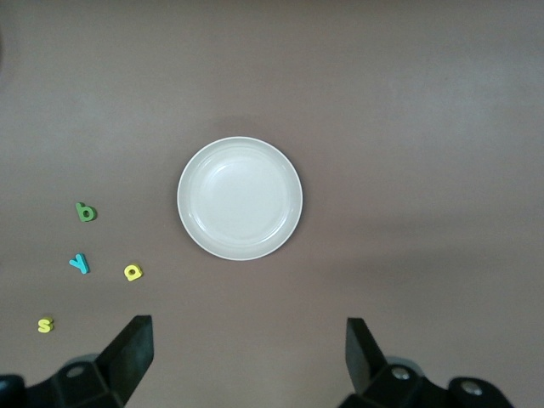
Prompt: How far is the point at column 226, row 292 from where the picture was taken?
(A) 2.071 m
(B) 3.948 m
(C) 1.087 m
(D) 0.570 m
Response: (D)

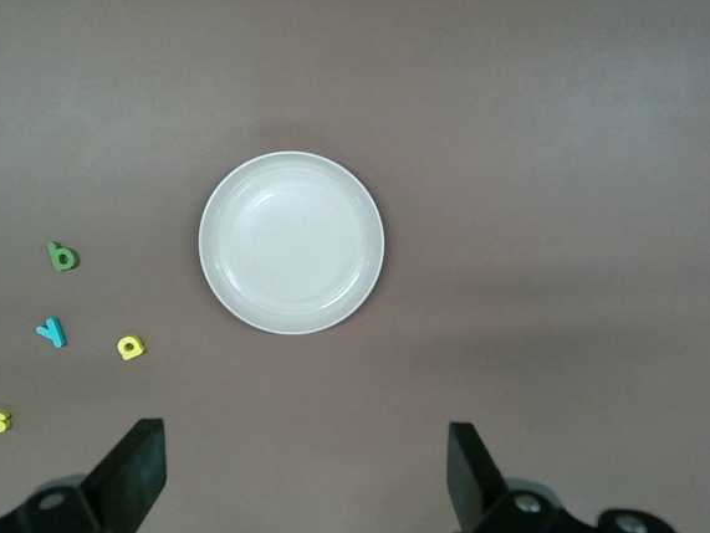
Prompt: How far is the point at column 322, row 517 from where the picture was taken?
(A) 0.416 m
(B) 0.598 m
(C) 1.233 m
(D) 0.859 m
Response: (B)

